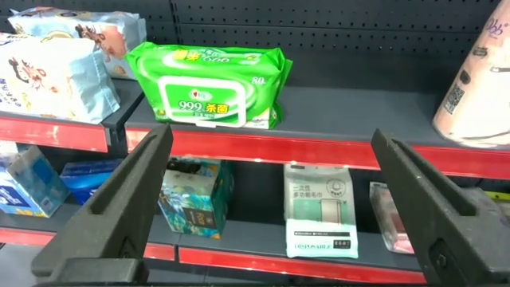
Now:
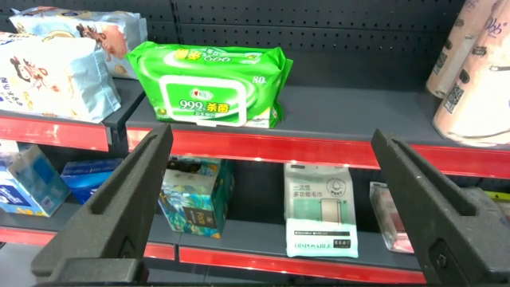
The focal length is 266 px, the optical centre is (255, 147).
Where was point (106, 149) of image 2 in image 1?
[105, 150]
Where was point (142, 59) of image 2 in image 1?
[141, 60]
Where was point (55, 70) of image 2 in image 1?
[54, 71]
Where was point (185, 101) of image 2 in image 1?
[184, 102]
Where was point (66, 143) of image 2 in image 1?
[65, 144]
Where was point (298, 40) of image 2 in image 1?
[298, 40]
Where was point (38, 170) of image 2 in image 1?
[38, 170]
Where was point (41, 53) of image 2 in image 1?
[40, 53]
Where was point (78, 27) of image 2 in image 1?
[77, 28]
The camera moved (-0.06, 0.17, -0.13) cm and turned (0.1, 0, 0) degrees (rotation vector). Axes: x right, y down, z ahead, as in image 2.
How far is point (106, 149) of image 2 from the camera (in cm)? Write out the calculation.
Same point in image 1: (105, 150)
Lens distortion: small
Corrected for the turn = (105, 150) rotated by (-0.1, 0, 0) degrees = (105, 150)
Shift in x = 105 - 106 = -1 px, too small to triangulate
Estimated depth: about 39.9 cm
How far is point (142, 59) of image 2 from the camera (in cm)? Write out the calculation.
Same point in image 1: (141, 60)
Lens distortion: small
Corrected for the turn = (141, 60) rotated by (-0.1, 0, 0) degrees = (141, 61)
Shift in y = 61 - 59 = 2 px, too small to triangulate
Estimated depth: about 33.1 cm
